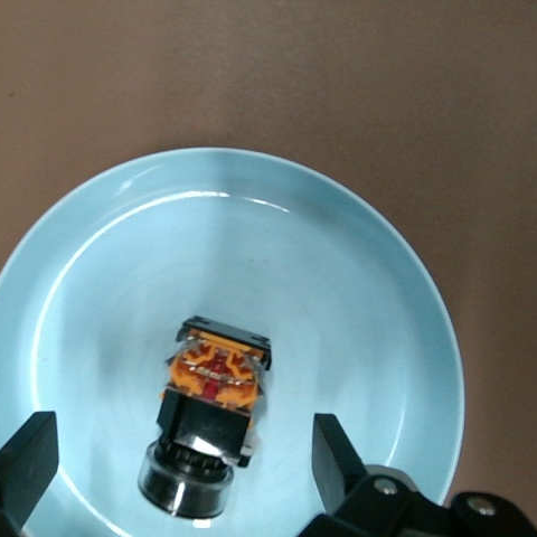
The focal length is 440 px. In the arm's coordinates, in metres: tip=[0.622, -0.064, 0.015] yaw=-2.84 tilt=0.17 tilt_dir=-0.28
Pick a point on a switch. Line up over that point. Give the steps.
Switch: pixel (186, 471)
Going straight down, the gripper lands at: (185, 437)
Gap right in the picture ≈ 0.003 m
Gap up in the picture ≈ -0.007 m
Picture right, in the arm's axes = (cos(yaw), sin(yaw)) = (cos(-2.84), sin(-2.84)) = (-0.955, -0.297)
Picture up, in the arm's axes = (-sin(yaw), cos(yaw)) = (0.297, -0.955)
Move = gap right * picture right + gap up * picture up = 0.003 * (-0.955, -0.297) + (-0.007) * (0.297, -0.955) = (-0.005, 0.006) m
New position = tip + move = (0.622, -0.064) + (-0.005, 0.006) = (0.617, -0.058) m
Distance to move = sqrt((-0.005)^2 + 0.006^2) = 0.008 m
Lined up before the move (within 0.02 m)? 0.008 < 0.02, so yes
